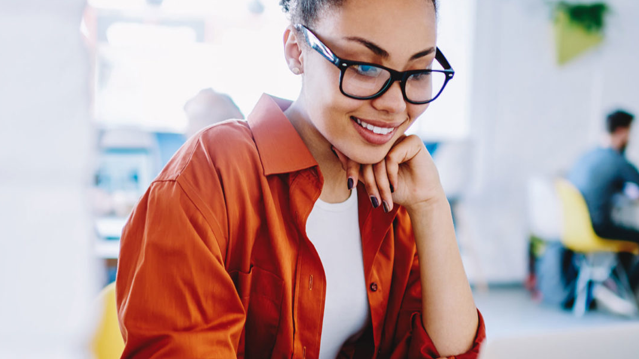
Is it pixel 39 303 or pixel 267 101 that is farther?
pixel 267 101

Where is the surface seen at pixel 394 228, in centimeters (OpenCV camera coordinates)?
(15, 10, 123)

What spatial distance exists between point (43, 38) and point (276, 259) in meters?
0.63

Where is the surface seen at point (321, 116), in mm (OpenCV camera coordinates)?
(3, -109, 1072)

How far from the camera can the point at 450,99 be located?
5.53m

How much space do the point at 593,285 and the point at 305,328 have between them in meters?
4.38

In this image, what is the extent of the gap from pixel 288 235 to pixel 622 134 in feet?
14.6

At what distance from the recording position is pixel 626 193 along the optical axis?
16.0ft

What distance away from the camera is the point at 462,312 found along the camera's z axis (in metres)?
1.11

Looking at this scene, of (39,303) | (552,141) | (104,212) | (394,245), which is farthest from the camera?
(552,141)

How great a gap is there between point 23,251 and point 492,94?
522 centimetres

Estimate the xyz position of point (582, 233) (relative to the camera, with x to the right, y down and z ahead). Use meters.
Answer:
(1.89, 0.39, 4.60)

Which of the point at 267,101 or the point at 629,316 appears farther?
the point at 629,316

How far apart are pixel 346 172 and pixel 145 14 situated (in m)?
4.25

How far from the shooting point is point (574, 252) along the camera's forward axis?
191 inches

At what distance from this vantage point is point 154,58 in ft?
16.3

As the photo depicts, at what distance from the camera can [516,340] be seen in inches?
22.8

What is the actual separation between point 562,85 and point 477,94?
0.80m

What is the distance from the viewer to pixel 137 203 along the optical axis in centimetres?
97

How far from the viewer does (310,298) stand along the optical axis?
1.08 metres

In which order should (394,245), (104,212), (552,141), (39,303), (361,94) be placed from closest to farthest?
(39,303), (361,94), (394,245), (104,212), (552,141)

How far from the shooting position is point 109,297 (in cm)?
120

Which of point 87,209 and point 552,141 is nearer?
point 87,209
